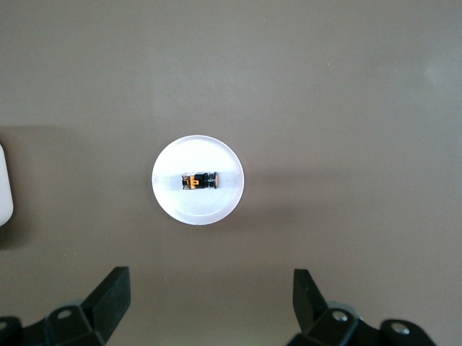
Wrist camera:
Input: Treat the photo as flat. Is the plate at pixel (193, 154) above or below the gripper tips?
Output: Above
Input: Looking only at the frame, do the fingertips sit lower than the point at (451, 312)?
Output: No
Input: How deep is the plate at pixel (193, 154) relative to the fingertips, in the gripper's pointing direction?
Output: 41.6 centimeters
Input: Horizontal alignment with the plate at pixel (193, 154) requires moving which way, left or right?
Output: Left
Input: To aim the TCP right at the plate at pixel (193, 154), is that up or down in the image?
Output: Up
